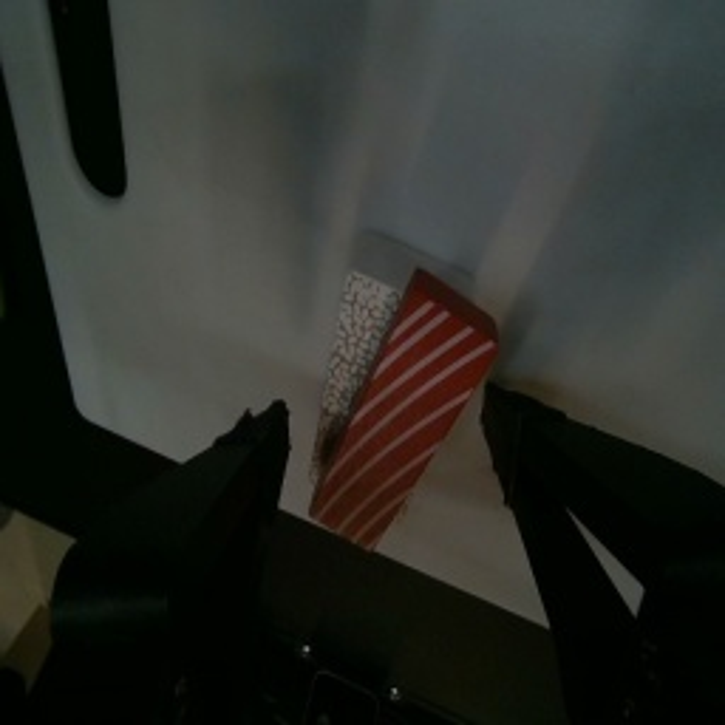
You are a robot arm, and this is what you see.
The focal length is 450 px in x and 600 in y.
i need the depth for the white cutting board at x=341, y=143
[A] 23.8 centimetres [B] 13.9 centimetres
[B] 13.9 centimetres
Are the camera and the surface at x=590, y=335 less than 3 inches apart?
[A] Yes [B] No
[B] No
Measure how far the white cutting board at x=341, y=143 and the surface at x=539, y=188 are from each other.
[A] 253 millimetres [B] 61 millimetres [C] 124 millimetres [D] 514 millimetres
[B] 61 millimetres
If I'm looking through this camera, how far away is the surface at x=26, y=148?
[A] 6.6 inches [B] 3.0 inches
[A] 6.6 inches
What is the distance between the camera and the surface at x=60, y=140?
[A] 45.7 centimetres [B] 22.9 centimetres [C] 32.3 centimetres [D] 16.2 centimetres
[D] 16.2 centimetres
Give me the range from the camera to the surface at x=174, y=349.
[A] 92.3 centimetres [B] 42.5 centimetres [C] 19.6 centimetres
[C] 19.6 centimetres
